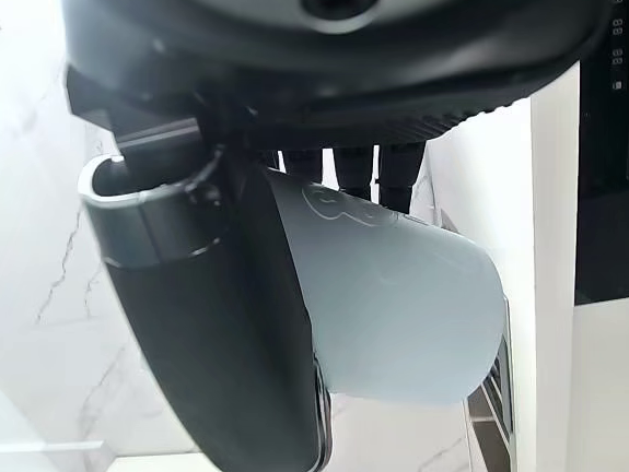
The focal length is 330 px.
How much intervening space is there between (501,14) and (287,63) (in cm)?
3.0

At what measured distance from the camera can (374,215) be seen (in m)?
0.112

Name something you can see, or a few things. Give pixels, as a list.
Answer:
- mug [398,295]

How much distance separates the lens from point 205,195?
0.062 m

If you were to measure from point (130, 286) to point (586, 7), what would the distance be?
0.091 metres

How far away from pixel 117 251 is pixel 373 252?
0.231 ft

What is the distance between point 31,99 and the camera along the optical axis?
0.802m

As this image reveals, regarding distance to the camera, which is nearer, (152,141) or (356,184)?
(152,141)

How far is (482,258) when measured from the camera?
124 millimetres

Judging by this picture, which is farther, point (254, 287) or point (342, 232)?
point (342, 232)

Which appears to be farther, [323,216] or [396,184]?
[396,184]

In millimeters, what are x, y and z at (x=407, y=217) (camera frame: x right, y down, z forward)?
(34, -7, 121)

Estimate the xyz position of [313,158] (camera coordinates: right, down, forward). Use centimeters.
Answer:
(0.0, -3.3, 14.1)

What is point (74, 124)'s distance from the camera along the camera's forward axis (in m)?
0.817

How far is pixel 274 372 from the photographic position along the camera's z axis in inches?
3.28

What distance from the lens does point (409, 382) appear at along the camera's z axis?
114mm

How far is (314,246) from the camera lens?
0.327ft

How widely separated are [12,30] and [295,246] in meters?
1.068
